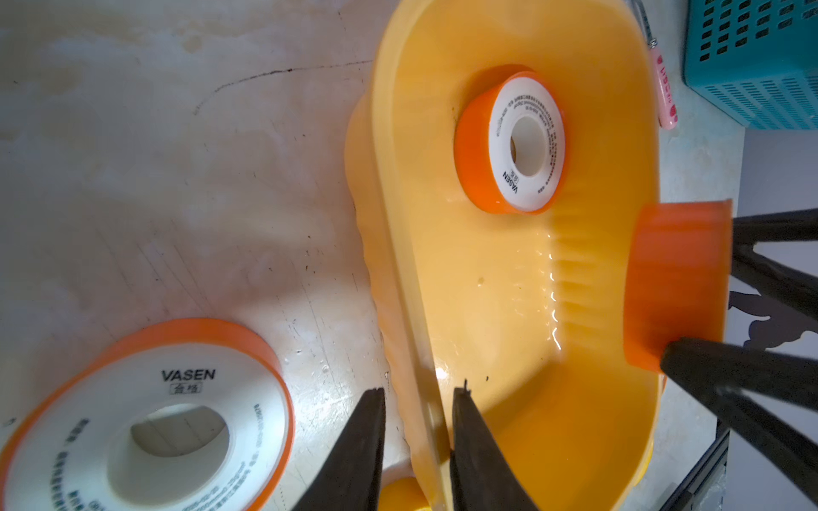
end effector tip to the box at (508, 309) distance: 114 mm
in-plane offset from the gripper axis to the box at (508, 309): right 64 mm, down 32 mm
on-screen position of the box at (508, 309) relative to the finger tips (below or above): above
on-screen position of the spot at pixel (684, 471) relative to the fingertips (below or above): below
